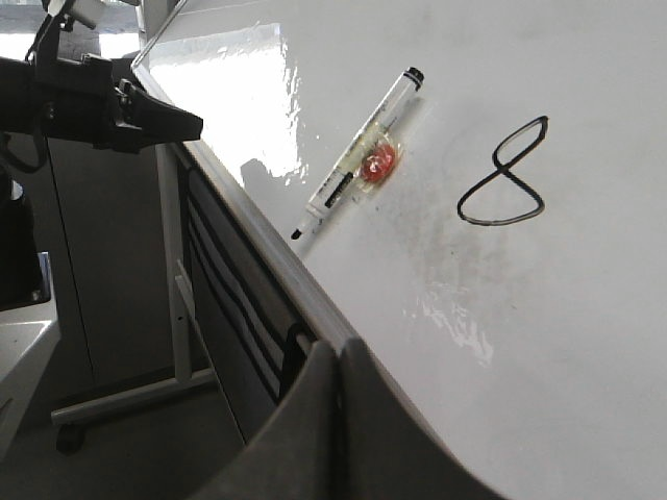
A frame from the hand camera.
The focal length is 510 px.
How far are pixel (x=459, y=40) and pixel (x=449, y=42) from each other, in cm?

0.8

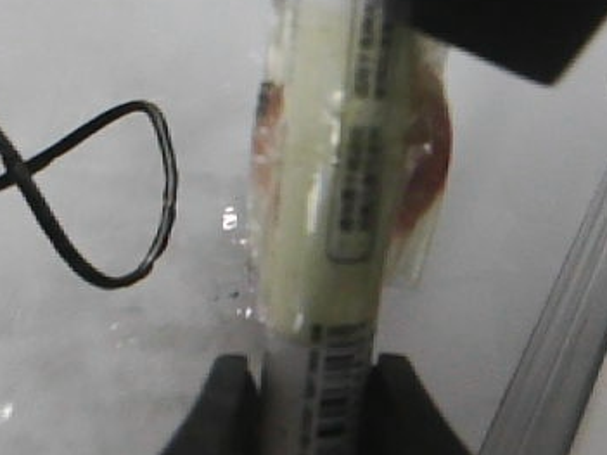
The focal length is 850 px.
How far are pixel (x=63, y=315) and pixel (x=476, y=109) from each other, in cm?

14.9

